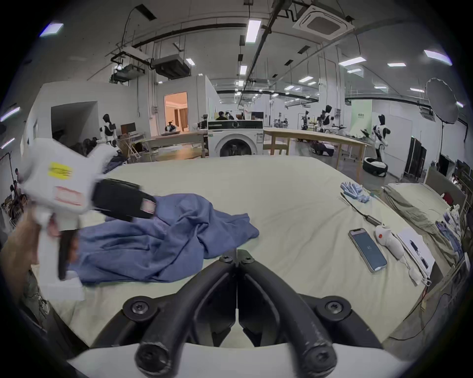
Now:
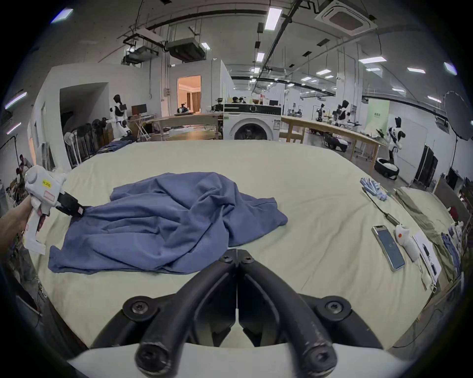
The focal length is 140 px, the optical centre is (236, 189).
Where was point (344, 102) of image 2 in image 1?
[327, 107]
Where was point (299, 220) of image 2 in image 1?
[270, 232]
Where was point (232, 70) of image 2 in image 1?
[218, 85]
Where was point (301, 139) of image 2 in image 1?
[286, 149]
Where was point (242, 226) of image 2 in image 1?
[216, 240]
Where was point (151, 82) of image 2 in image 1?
[139, 100]
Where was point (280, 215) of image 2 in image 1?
[252, 229]
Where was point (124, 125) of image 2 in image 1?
[114, 145]
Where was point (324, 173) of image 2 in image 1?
[302, 183]
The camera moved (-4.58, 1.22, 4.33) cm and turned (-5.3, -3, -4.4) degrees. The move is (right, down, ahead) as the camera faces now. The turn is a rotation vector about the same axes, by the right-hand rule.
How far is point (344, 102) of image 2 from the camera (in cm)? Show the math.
Same point in image 1: (327, 107)
Lens distortion: too large to triangulate
Estimated depth ≈ 263.3 cm
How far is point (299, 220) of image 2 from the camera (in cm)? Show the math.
Same point in image 1: (270, 232)
Lens distortion: too large to triangulate
Estimated depth ≈ 28.8 cm
